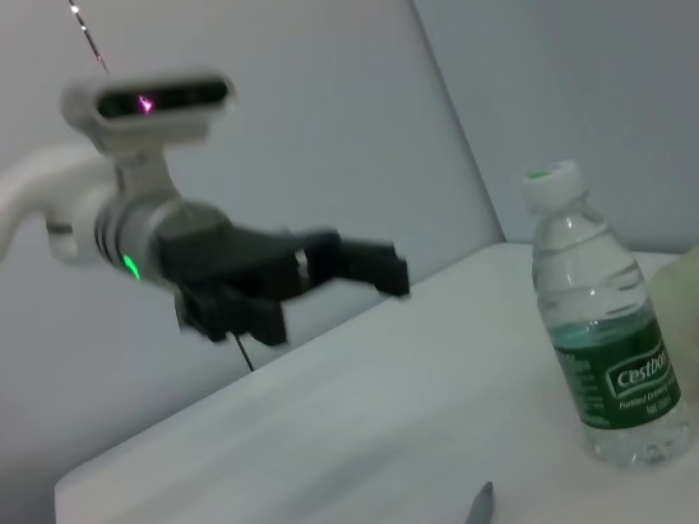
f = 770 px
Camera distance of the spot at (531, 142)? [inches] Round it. 33 inches.
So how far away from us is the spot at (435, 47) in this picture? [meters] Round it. 0.93 meters.
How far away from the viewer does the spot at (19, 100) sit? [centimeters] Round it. 80 centimeters.
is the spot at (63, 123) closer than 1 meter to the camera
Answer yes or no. Yes.
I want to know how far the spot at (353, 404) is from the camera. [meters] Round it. 0.69 meters.
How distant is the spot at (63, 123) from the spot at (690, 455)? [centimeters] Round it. 67 centimeters.
